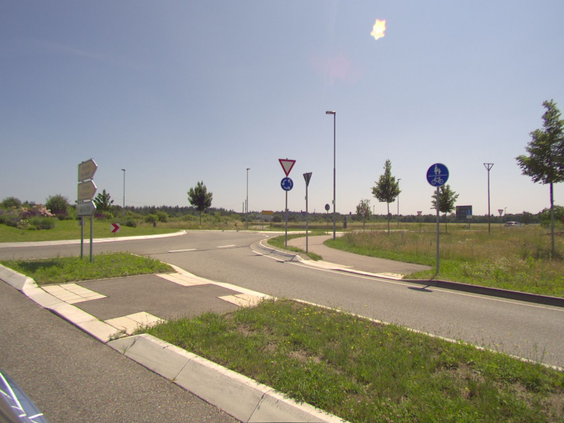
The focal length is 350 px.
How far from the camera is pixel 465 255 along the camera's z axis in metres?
12.3

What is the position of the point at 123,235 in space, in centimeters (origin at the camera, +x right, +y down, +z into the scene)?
(-951, 144, 2127)

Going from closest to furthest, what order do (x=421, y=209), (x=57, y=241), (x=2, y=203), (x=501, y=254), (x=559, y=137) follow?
(x=501, y=254) < (x=559, y=137) < (x=57, y=241) < (x=2, y=203) < (x=421, y=209)

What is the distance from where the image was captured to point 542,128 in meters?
12.2

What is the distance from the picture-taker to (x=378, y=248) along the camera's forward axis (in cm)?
1610

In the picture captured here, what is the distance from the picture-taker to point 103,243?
1855cm

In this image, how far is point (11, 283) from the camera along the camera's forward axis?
732 cm

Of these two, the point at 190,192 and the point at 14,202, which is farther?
the point at 190,192

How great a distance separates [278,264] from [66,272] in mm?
5853

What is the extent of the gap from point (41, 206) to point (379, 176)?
25889 mm

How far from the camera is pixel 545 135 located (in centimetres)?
1201

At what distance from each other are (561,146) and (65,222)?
2757 cm

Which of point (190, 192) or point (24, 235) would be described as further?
point (190, 192)

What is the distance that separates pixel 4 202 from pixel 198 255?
25.5m

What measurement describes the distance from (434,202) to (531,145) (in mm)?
19151

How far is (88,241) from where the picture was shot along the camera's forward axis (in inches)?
725

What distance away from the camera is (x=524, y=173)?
1288cm

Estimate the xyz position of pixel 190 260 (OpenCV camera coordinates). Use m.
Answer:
(-3.09, 1.61, 11.94)

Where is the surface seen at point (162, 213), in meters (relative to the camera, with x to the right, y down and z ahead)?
(-24.64, 0.41, 72.72)

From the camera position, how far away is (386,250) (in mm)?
15533

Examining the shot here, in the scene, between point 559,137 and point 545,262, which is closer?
point 545,262

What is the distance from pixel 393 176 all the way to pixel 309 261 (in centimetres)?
1476

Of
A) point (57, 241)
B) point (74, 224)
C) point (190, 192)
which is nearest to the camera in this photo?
point (57, 241)
